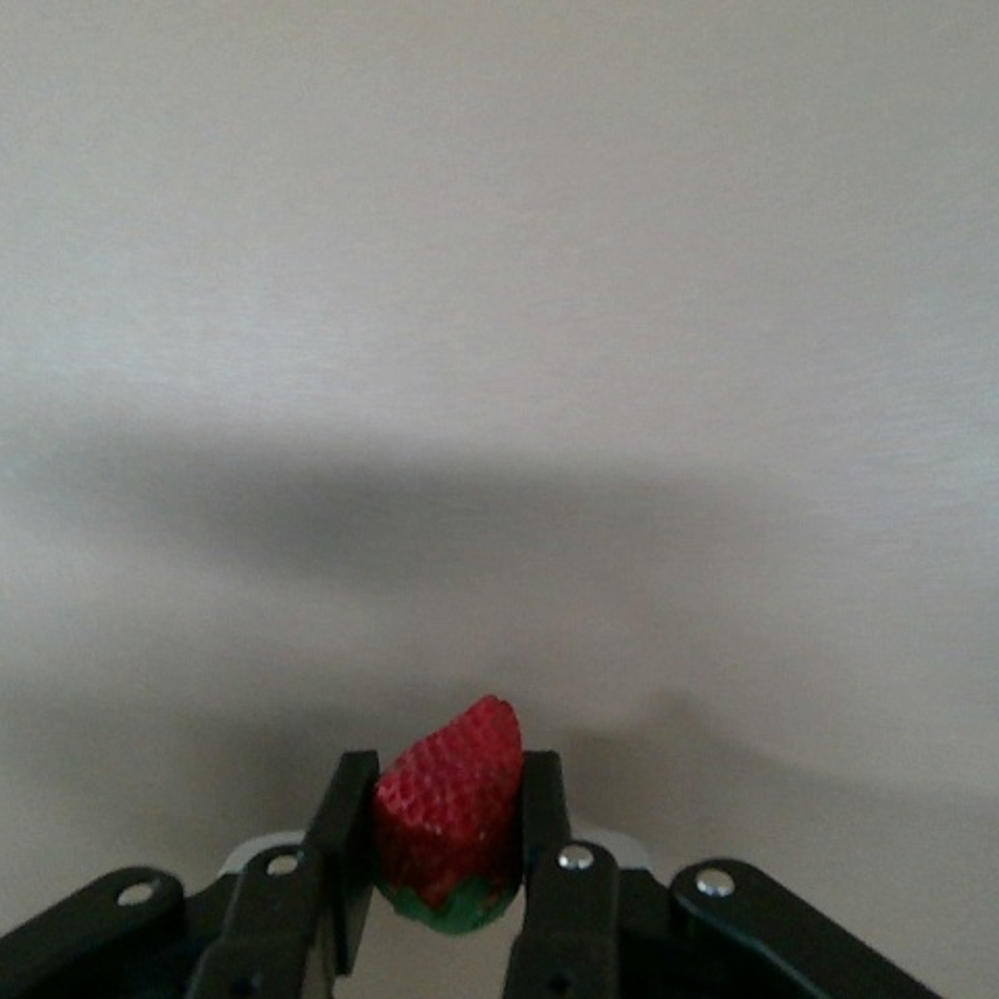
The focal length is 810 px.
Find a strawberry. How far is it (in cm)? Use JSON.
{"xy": [444, 802], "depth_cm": 12.7}
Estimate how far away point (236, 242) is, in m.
0.226
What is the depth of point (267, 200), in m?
0.222
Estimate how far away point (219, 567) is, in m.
0.230
